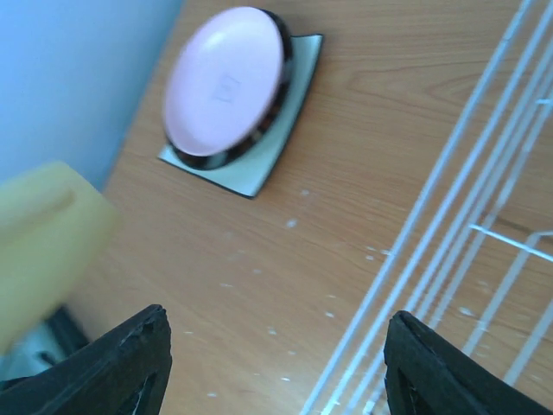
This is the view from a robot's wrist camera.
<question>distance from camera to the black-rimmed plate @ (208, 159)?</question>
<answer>Approx. 0.43m.</answer>
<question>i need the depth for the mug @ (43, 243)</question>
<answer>Approx. 0.19m.</answer>
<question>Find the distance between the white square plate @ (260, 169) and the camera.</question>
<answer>Approx. 0.41m.</answer>
